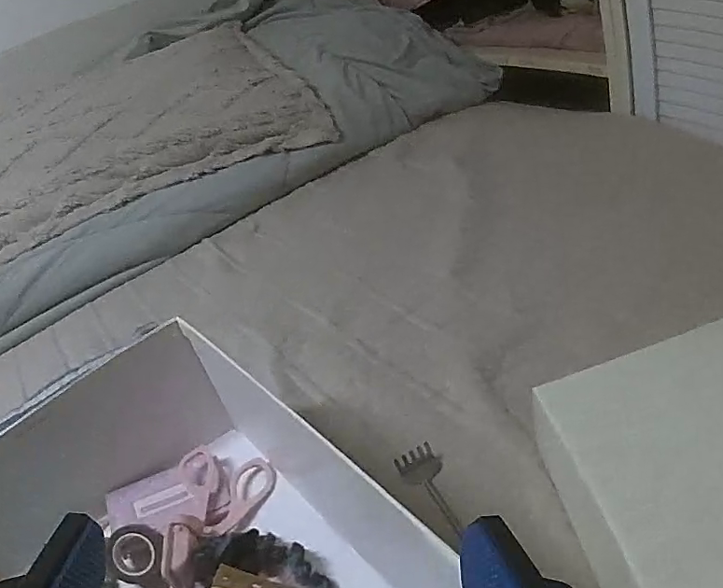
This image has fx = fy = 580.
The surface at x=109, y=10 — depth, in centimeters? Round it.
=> It's 104 centimeters away.
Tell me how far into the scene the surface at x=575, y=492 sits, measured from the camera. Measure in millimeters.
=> It's 324 millimeters away.
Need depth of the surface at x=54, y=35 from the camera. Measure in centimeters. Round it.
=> Approximately 98 centimeters.
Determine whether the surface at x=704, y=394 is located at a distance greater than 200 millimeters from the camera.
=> yep
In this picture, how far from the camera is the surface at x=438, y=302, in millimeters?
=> Its depth is about 569 millimeters.
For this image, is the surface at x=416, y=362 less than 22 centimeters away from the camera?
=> nope
